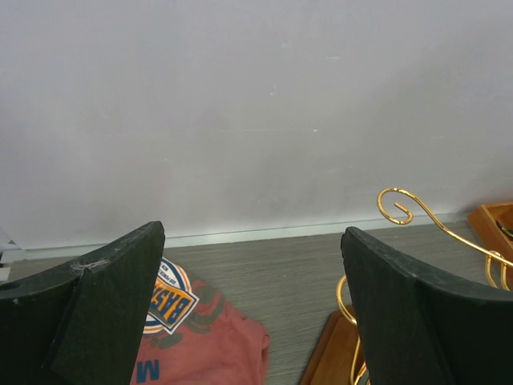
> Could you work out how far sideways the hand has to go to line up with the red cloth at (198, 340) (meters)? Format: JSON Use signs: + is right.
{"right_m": -0.080}
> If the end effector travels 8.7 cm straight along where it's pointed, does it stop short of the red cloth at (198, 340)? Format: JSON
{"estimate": false}
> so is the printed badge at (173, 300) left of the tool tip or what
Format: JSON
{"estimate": true}
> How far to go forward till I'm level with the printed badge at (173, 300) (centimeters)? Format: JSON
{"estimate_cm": 9.0}
